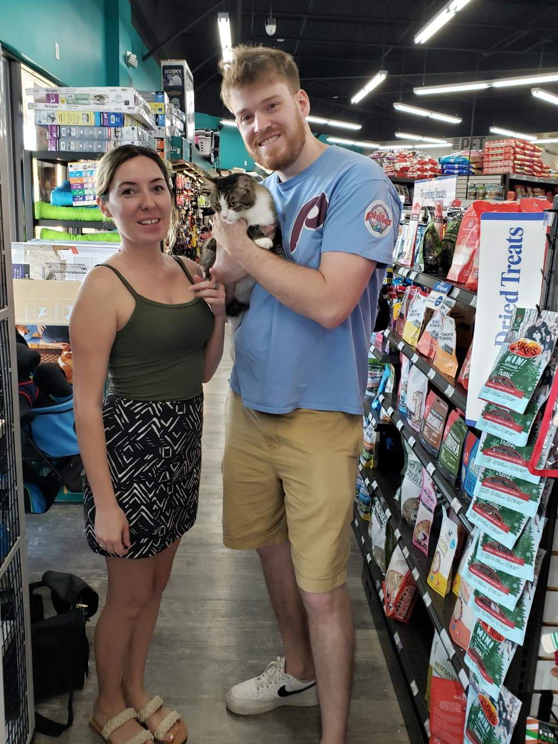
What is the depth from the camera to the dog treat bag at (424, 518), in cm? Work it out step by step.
Edges: (431, 477), (419, 550)
Physical size across the view ≈ 29.8 cm
Size in the image = √((431 - 419)² + (550 - 477)²) = 74 px
Focal length ≈ 560 px
Distance from the camera = focal length × physical size / size in the image = 560 × 29.8 / 74 = 225.5 cm
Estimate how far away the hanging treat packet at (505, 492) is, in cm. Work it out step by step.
Edges: (475, 483), (540, 501)
Physical size across the view ≈ 15.7 cm
Size in the image = √((540 - 475)² + (501 - 483)²) = 67 px
Distance from the camera = focal length × physical size / size in the image = 560 × 15.7 / 67 = 131.2 cm
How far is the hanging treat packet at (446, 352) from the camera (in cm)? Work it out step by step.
Edges: (454, 319), (442, 375)
Physical size across the view ≈ 22.2 cm
Size in the image = √((454 - 442)² + (375 - 319)²) = 57 px
Distance from the camera = focal length × physical size / size in the image = 560 × 22.2 / 57 = 218.1 cm
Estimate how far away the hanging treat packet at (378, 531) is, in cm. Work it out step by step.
Edges: (376, 497), (383, 574)
Physical size across the view ≈ 37.7 cm
Size in the image = √((383 - 376)² + (574 - 497)²) = 77 px
Distance from the camera = focal length × physical size / size in the image = 560 × 37.7 / 77 = 274.2 cm
